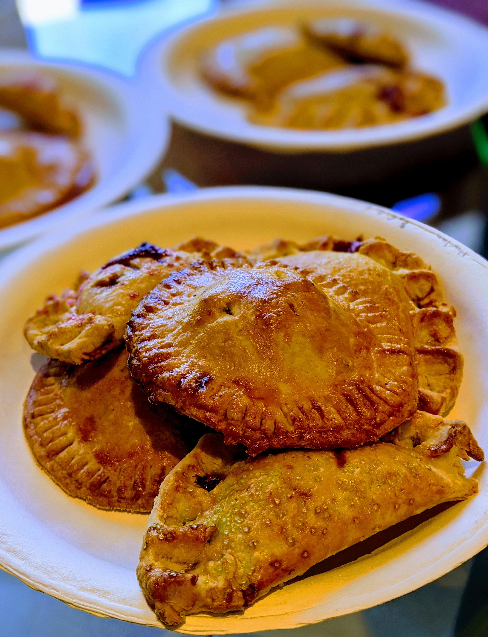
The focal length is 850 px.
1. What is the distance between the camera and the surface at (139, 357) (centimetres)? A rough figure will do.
33
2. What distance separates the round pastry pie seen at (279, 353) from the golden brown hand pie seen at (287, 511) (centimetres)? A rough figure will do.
6
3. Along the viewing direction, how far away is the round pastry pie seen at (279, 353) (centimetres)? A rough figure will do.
33
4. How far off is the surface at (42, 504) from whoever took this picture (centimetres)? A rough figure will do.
35
